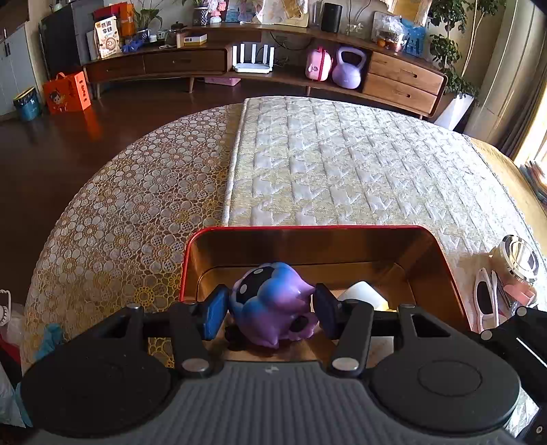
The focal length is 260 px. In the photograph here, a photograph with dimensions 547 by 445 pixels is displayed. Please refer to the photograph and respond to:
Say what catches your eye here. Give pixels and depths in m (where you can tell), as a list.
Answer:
- pale quilted mat (342, 164): 0.320 m
- round table (113, 212): 0.248 m
- shiny round lid (519, 257)
- white sunglasses (487, 301)
- red-rimmed tin box (307, 228): 0.167 m

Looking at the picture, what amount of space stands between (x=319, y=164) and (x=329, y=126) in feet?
0.33

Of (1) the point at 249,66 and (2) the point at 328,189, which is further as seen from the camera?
(1) the point at 249,66

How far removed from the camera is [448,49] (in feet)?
3.44

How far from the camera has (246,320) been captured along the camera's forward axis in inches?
5.47

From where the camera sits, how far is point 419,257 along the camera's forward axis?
0.19 metres

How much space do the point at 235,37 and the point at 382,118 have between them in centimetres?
138.2

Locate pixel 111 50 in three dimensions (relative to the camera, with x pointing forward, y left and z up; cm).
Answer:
(127.4, 118.5, 131.5)

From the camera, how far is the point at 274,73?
4.664 feet

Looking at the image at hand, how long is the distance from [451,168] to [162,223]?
45.1 centimetres

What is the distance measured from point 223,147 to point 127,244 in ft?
0.60

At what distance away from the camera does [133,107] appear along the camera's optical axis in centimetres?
138.7

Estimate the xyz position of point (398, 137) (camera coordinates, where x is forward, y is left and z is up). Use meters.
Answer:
(0.389, -0.223, 0.158)

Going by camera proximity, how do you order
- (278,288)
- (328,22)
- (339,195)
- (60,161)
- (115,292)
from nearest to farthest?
(278,288)
(115,292)
(339,195)
(60,161)
(328,22)

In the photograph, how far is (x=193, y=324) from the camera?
0.262 ft

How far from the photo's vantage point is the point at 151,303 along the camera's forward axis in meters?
0.19

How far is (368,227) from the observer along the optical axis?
17.2 cm

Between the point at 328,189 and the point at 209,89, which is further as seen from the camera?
the point at 209,89
